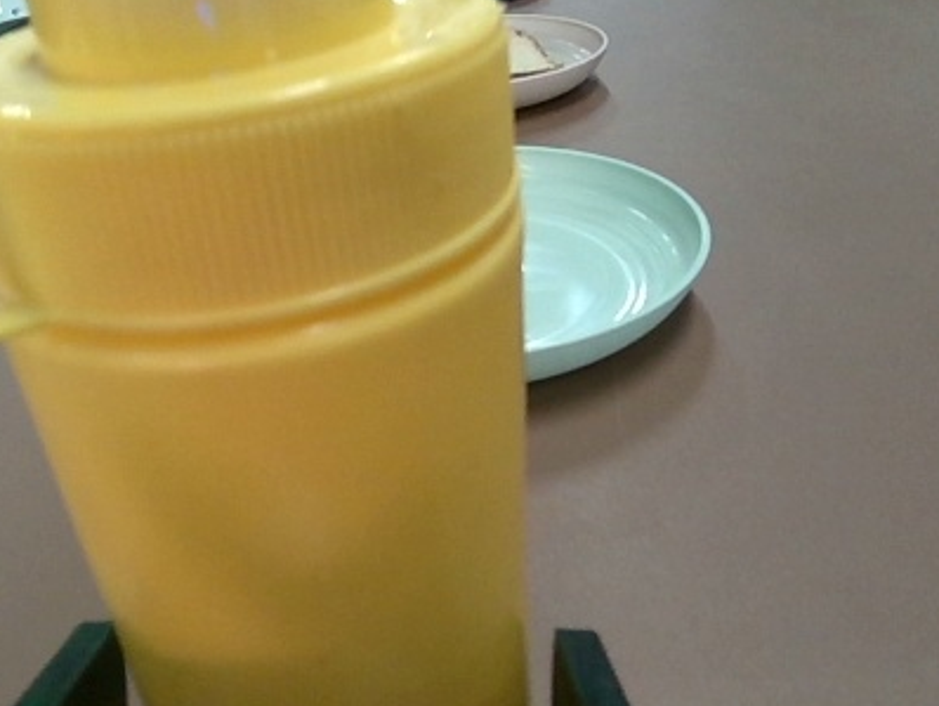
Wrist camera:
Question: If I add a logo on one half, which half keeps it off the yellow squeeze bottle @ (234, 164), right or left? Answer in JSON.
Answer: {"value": "right"}

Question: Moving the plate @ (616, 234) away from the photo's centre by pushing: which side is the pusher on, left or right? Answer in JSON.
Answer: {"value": "left"}

